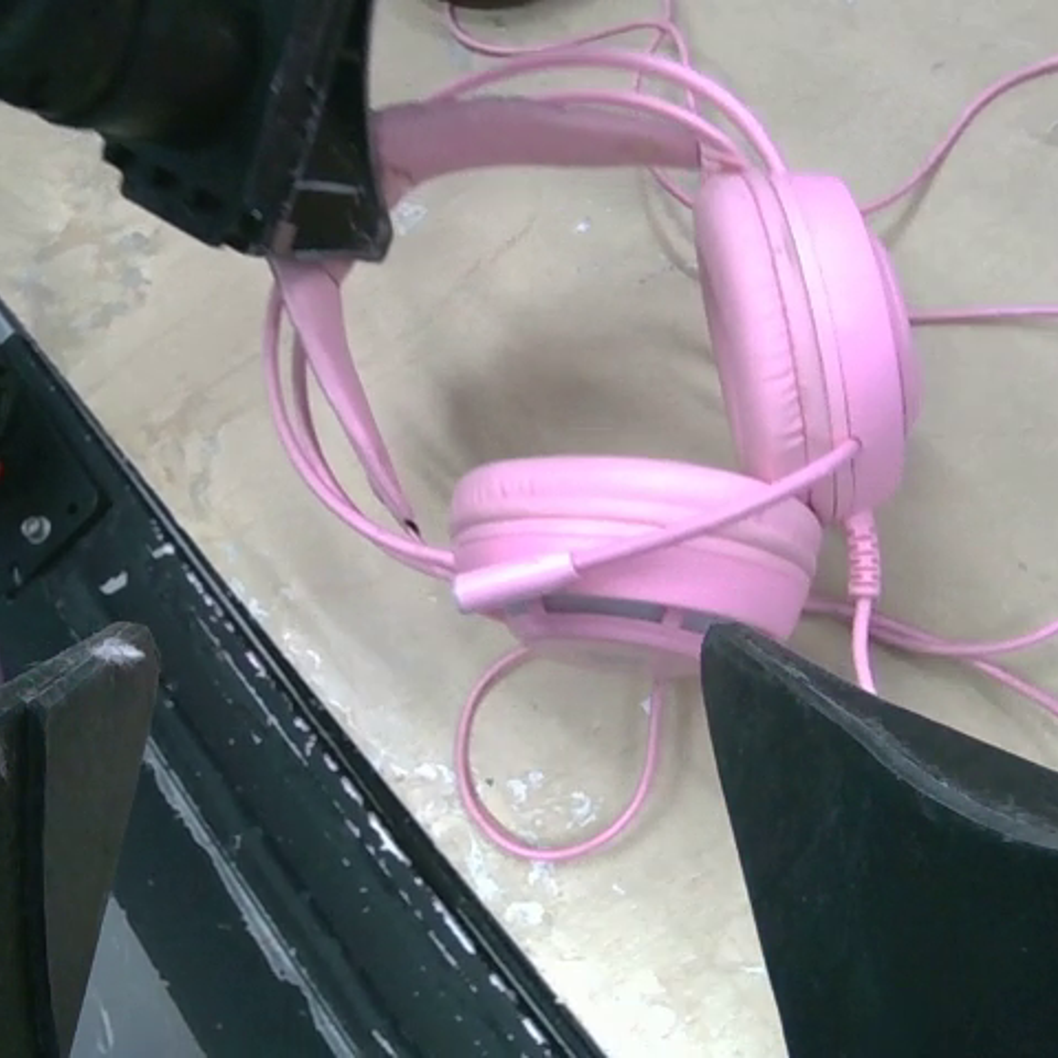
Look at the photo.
**Question:** In the wrist camera's frame, what's the left/right, up/down and forward/back translation from the pink over-ear headphones at column 616, row 552 to the ear cup at column 805, row 309? Use inches.
**Answer:** right by 1.9; up by 2.4; forward by 0.0

**Question:** In this gripper camera view, is the ear cup too wide to fit between fingers that open to 3 inches? Reply YES or NO.
**Answer:** NO

